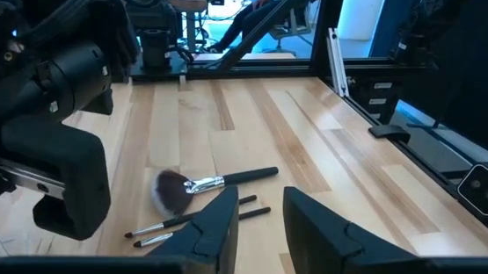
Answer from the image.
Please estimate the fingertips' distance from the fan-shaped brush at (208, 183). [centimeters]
23.4
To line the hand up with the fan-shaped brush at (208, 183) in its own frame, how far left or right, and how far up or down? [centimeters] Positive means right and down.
-4.4, 9.6
